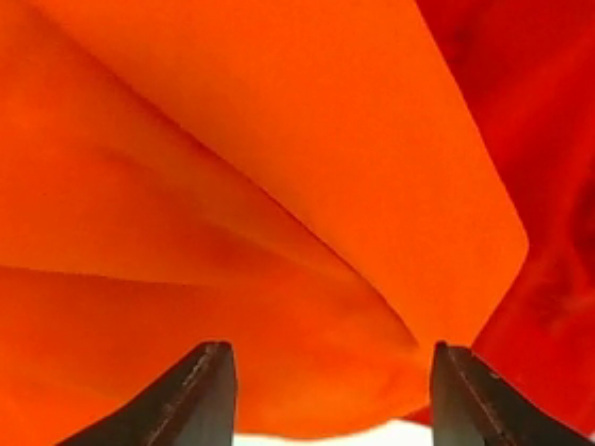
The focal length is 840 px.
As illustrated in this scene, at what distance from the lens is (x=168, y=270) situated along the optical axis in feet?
0.75

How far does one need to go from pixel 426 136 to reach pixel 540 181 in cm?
5.0

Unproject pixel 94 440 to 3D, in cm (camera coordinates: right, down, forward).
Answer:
(-2.3, 2.5, 9.7)

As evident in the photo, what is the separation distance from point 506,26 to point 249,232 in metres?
0.10

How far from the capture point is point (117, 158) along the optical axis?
21.8 cm

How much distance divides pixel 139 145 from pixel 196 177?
0.02 metres

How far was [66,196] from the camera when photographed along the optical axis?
8.48 inches

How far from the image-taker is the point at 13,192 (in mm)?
210

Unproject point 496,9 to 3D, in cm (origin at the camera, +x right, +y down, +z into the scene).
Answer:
(6.0, -6.5, 25.3)

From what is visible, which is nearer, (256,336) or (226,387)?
(226,387)

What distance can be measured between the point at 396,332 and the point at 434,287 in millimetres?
19

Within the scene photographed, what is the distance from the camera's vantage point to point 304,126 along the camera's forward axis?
0.22 meters

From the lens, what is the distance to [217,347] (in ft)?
0.46

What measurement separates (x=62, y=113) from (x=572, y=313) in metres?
0.21

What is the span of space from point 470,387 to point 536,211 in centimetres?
16.3

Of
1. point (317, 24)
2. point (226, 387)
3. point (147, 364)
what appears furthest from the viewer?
point (147, 364)

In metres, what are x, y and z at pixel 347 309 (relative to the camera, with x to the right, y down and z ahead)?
(0.015, 0.025, 0.245)

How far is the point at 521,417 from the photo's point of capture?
0.332ft

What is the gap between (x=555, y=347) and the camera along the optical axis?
1.234ft

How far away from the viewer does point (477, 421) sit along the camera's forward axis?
10.1 centimetres

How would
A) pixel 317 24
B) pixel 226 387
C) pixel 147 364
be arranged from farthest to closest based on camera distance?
pixel 147 364
pixel 317 24
pixel 226 387

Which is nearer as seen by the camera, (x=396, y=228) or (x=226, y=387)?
(x=226, y=387)
